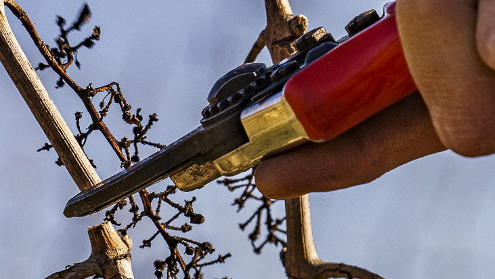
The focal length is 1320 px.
the pruning shears @ <376, 56> distance from the curved cutting blade @ <163, 163>	6.5 centimetres
the curved cutting blade @ <163, 163> camera distance	35.1 centimetres
the pruning shears @ <376, 56> distance to camera	33.4 centimetres
